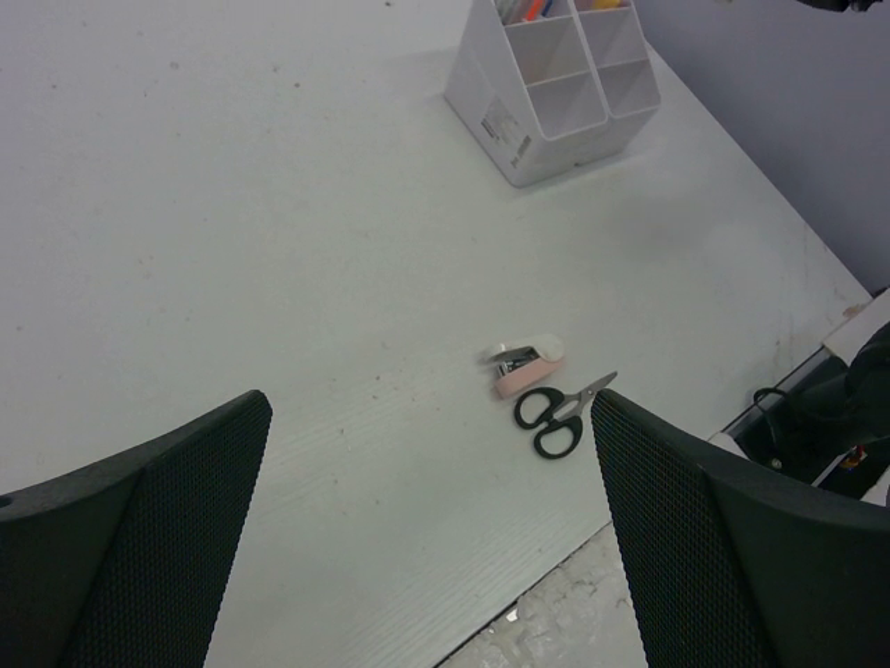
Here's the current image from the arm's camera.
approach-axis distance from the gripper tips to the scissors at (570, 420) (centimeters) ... 16.7
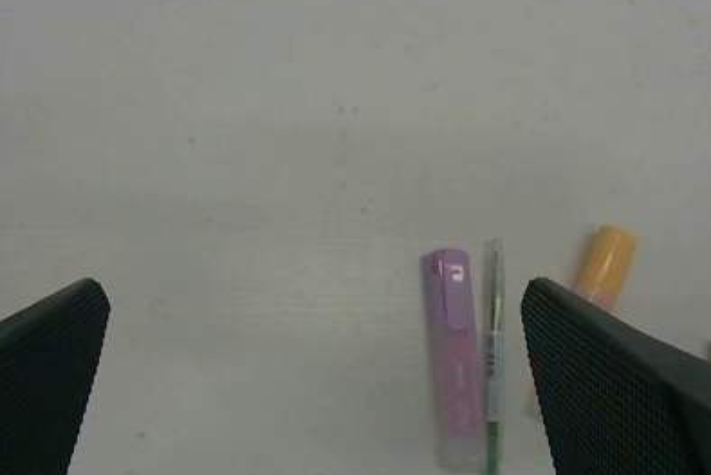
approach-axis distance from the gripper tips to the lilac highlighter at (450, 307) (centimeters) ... 13.2
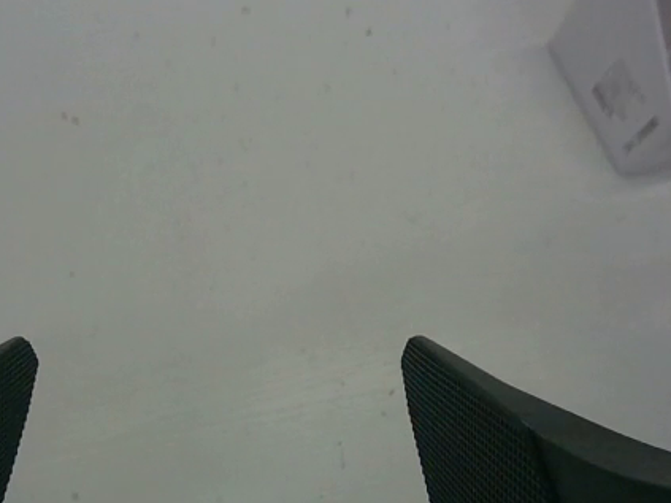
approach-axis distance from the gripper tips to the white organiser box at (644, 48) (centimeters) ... 32.1
